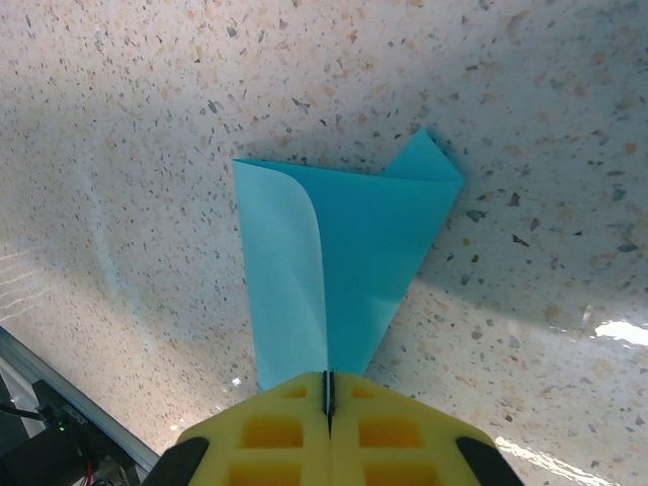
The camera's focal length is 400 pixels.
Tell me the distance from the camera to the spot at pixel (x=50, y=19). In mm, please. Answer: About 184 millimeters.
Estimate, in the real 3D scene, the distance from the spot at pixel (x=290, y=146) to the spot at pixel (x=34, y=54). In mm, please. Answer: About 173 millimeters.
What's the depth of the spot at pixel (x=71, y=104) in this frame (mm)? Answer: About 199 millimeters.
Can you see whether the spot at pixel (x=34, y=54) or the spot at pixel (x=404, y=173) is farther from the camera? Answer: The spot at pixel (x=34, y=54).
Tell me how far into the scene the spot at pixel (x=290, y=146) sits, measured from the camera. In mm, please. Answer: About 127 millimeters.
